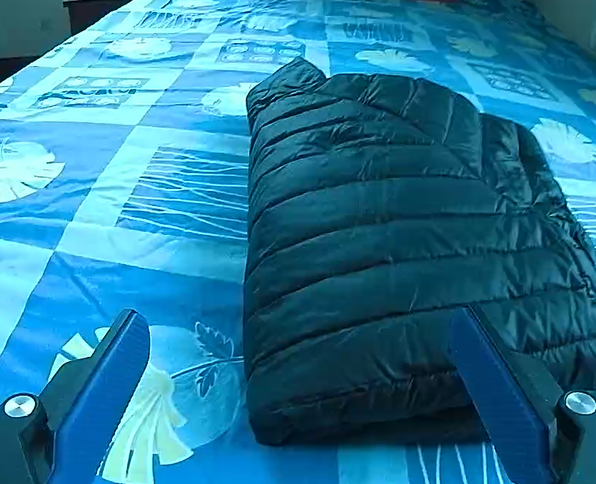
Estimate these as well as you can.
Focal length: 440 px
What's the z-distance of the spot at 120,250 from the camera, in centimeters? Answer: 35.4 cm
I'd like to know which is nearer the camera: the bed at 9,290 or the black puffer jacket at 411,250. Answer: The black puffer jacket
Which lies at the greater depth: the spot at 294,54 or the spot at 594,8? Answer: The spot at 594,8
